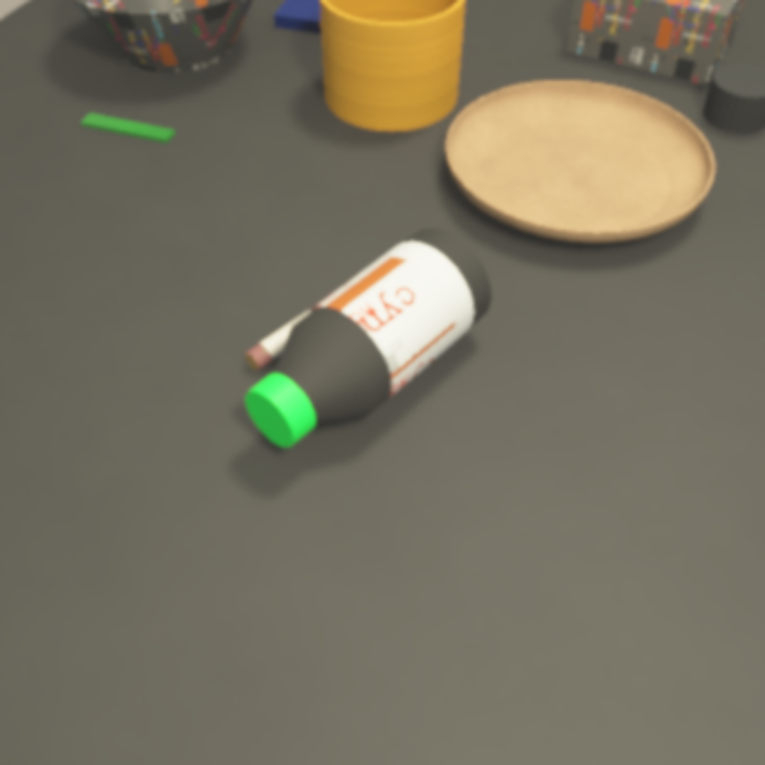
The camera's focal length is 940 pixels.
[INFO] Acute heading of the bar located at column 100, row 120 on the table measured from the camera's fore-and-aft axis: 71 degrees
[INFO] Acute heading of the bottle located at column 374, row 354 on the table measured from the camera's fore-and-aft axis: 41 degrees
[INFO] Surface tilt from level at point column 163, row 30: 64 degrees
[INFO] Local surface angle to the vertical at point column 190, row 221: 90 degrees
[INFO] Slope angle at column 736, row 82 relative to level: 2 degrees
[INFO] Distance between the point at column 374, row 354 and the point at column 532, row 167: 8.9 in
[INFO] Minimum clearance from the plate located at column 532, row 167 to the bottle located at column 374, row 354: 2.6 in
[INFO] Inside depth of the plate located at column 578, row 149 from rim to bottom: 0.7 in
